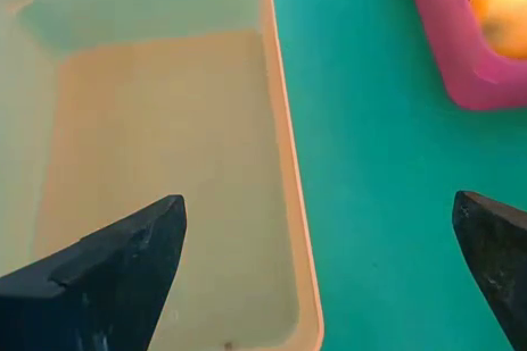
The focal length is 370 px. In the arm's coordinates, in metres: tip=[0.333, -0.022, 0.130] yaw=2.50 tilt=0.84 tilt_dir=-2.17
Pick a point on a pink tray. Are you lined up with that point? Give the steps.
Pink tray: pixel (492, 82)
Spot straight below the gripper: (307, 257)
Error right in the picture: about 0.119 m
Error up in the picture: about 0.109 m
Picture right, in the arm's axes = (cos(yaw), sin(yaw)) = (cos(2.50), sin(2.50)) = (-0.801, 0.598)
Picture up, in the arm's axes = (-sin(yaw), cos(yaw)) = (-0.598, -0.801)
Move = error right * picture right + error up * picture up = 0.119 * (-0.801, 0.598) + 0.109 * (-0.598, -0.801) = (-0.161, -0.016) m
New position = tip + move = (0.333, -0.022) + (-0.161, -0.016) = (0.172, -0.038) m
Distance to move = sqrt((-0.161)^2 + (-0.016)^2) = 0.162 m
Lined up (within 0.02 m)? 0.162 >= 0.02, so no
